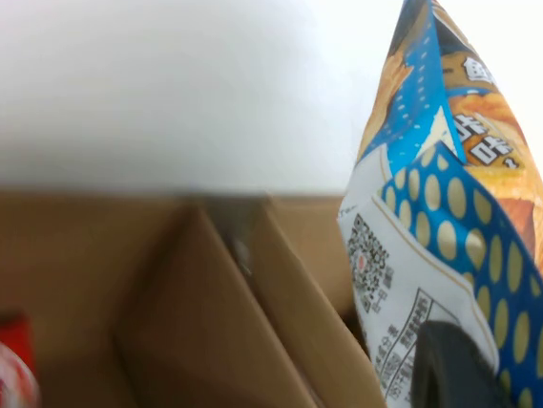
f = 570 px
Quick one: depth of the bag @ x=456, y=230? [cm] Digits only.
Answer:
10.6
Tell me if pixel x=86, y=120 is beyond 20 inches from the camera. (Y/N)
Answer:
N.
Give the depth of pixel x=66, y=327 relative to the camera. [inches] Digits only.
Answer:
16.2
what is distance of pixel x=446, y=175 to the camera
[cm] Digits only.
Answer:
10.9
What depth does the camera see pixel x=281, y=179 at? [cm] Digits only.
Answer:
42.6
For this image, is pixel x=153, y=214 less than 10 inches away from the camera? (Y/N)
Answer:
N.
